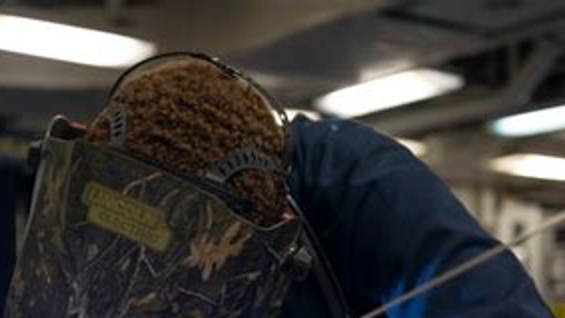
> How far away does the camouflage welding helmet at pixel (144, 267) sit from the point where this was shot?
The camouflage welding helmet at pixel (144, 267) sits about 125 centimeters away.
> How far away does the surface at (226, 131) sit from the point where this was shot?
The surface at (226, 131) sits about 131 centimeters away.
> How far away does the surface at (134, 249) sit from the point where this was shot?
The surface at (134, 249) sits about 125 centimeters away.
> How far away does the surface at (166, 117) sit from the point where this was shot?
The surface at (166, 117) sits about 130 centimeters away.
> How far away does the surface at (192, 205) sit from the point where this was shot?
The surface at (192, 205) sits about 124 centimeters away.
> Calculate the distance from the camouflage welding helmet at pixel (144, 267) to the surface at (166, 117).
roughly 14 centimeters
